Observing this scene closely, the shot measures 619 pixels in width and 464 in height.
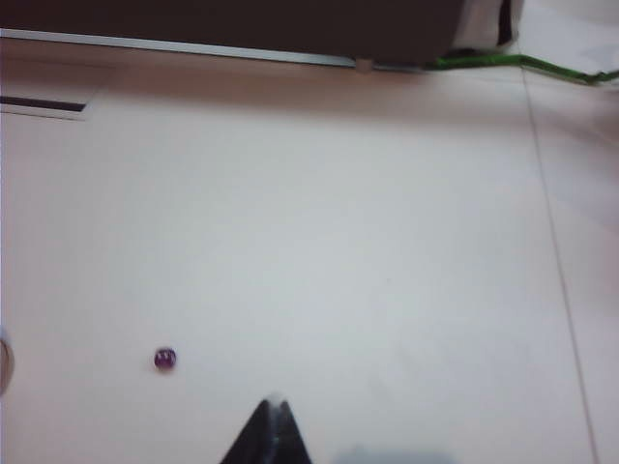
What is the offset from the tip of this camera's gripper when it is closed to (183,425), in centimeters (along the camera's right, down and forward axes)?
(-8.2, 9.7, 20.9)

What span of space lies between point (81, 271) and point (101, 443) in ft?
0.493

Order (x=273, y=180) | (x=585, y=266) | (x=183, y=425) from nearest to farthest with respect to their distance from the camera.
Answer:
(x=183, y=425), (x=585, y=266), (x=273, y=180)

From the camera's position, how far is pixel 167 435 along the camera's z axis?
0.301 m

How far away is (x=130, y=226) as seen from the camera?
414 mm

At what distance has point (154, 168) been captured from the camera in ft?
1.514

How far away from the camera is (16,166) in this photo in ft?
1.523

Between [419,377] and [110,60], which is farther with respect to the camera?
[110,60]

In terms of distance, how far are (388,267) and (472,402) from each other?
0.406ft

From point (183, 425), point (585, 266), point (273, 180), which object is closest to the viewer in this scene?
point (183, 425)

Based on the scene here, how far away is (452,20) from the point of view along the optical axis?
48.7cm

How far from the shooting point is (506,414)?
0.307 meters

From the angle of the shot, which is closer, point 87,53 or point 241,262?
point 241,262

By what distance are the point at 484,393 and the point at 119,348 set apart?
0.273 meters

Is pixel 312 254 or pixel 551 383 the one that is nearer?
pixel 551 383

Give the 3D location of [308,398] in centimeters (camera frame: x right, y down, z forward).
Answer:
(-0.5, 12.0, 31.5)

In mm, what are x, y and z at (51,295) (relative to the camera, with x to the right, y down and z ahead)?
(-220, 54, 369)

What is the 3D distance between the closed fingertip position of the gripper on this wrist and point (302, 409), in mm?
232

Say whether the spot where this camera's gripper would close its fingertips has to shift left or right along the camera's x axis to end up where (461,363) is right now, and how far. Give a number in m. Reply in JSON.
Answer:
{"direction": "right", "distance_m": 0.118}

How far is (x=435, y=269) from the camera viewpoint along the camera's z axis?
15.02 inches

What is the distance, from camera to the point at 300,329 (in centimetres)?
34.8

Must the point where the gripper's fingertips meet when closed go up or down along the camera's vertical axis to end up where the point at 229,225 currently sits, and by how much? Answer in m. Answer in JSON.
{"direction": "up", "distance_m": 0.042}

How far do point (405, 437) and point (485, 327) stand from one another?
109 millimetres

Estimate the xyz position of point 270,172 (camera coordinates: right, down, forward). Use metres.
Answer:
(-0.046, -0.060, 0.456)

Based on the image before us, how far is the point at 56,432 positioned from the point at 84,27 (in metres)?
0.502

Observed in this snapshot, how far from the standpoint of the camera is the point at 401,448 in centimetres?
29.4

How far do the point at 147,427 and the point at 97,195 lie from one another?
239mm
